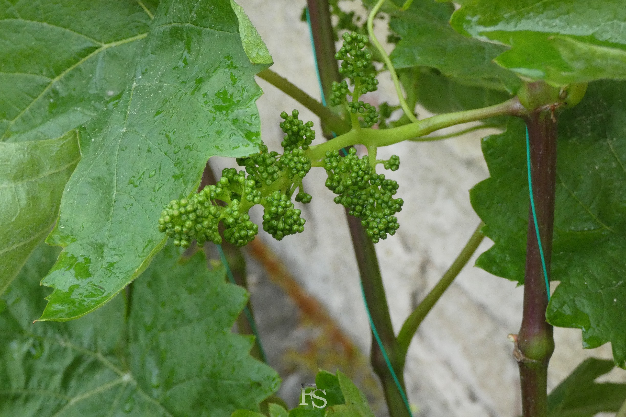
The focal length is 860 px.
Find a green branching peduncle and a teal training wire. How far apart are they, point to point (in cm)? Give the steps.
Green branching peduncle: at (414, 127), depth ≈ 26.0 cm
Teal training wire: at (534, 211), depth ≈ 26.2 cm
Offset in the image plane ≈ 4.5 cm
Depth offset = 26.2 - 26.0 = 0.2 cm
Total distance = √(offset in the image plane² + depth offset²) = √(4.5² + 0.2²) = 4.5 cm
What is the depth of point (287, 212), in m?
0.246
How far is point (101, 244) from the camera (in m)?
0.248
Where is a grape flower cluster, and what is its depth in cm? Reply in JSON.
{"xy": [290, 174], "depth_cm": 25.1}
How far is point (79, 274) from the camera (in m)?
0.246
